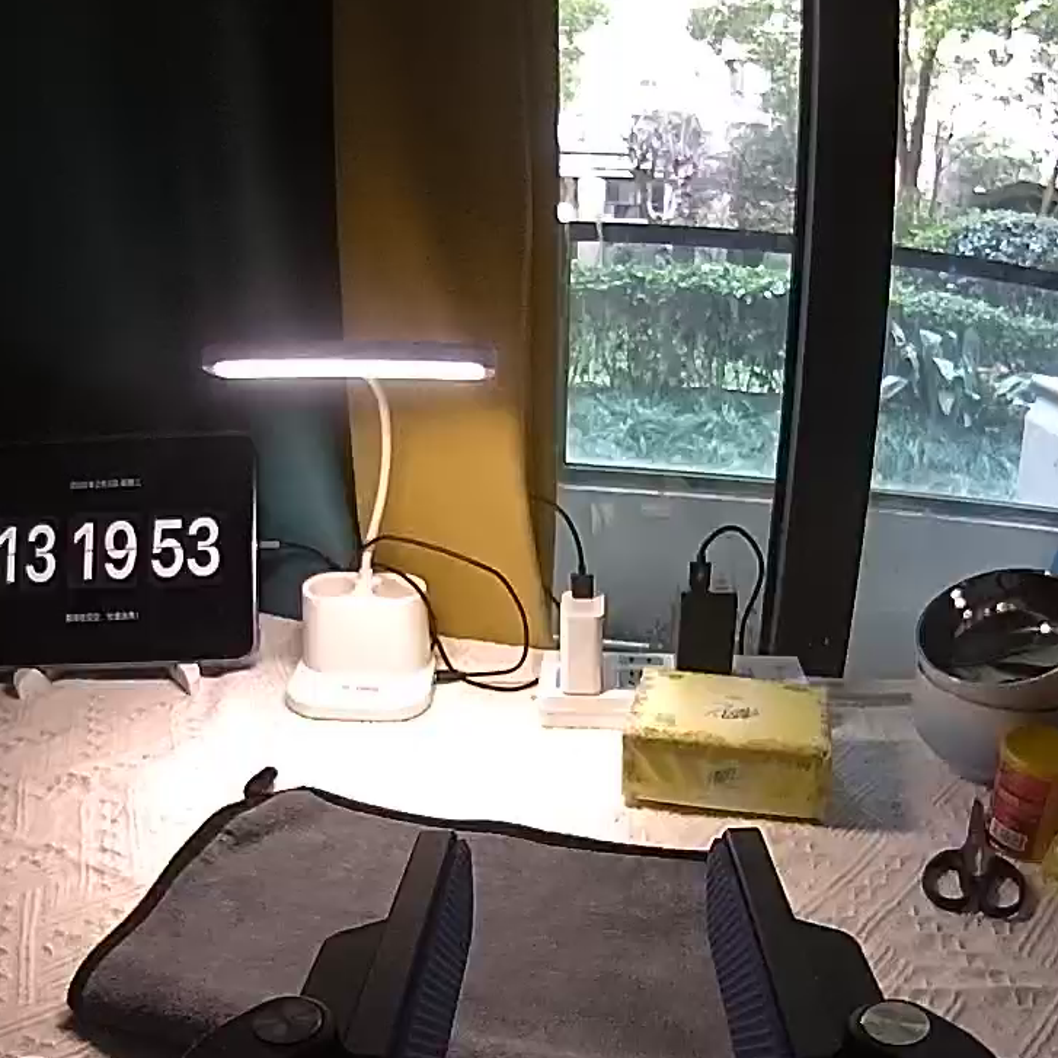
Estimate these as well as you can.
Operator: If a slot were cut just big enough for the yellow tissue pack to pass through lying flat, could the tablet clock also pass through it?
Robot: No.
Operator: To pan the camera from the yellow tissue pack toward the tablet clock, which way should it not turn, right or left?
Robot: Right.
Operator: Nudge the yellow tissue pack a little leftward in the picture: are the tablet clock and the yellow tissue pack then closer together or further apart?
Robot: Closer together.
